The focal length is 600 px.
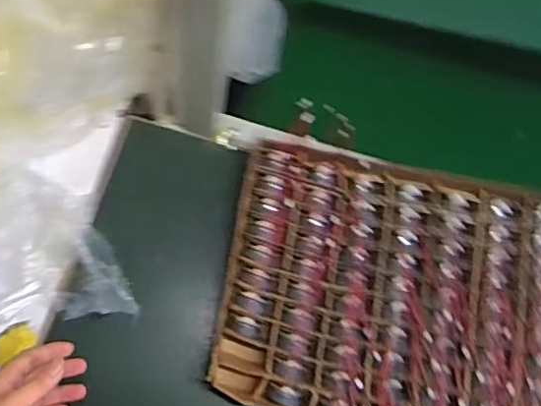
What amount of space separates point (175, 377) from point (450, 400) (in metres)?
0.399

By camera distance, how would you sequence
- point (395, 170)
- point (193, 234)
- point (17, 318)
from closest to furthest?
point (17, 318)
point (395, 170)
point (193, 234)

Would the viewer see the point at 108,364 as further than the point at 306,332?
Yes

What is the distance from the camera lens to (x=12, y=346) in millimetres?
687

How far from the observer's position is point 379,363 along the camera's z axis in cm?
70.7

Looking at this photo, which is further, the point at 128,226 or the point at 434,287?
the point at 128,226

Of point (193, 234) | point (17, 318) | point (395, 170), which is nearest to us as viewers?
point (17, 318)

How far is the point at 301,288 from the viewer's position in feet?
2.360

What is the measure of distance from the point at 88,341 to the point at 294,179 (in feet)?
1.392

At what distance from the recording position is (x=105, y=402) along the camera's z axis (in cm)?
90.6

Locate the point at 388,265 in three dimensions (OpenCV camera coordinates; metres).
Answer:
(0.134, 0.074, 0.736)

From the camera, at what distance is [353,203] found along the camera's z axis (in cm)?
75.5

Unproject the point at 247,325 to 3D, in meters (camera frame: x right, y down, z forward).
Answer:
(-0.030, 0.143, 0.706)

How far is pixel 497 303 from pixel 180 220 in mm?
423

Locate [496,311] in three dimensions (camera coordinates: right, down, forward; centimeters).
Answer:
(25.6, 12.4, 74.2)

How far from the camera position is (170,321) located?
90.5 centimetres

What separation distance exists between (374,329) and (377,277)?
0.197 feet

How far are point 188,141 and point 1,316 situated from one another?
334 millimetres

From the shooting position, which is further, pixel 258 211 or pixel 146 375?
pixel 146 375

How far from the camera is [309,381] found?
69.7cm

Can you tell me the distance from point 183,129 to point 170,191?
0.108m

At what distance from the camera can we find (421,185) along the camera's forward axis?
0.763 meters

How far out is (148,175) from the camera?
86.3 centimetres
